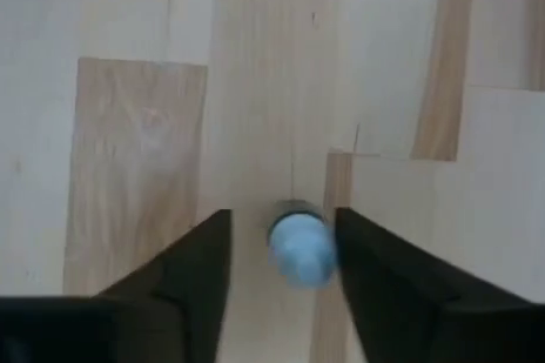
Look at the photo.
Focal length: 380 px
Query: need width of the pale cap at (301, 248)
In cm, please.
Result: around 1.5 centimetres
